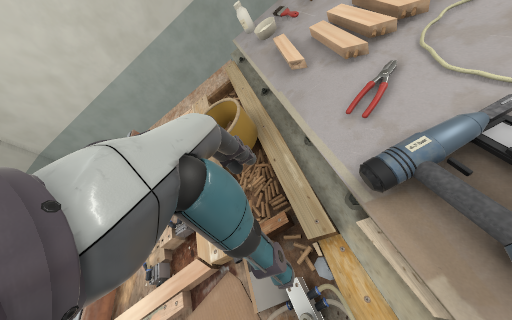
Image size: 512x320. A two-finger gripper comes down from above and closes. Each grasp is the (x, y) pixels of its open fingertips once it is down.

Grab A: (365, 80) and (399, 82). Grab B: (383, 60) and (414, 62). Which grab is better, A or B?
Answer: A

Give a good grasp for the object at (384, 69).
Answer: [[354, 95], [394, 86]]

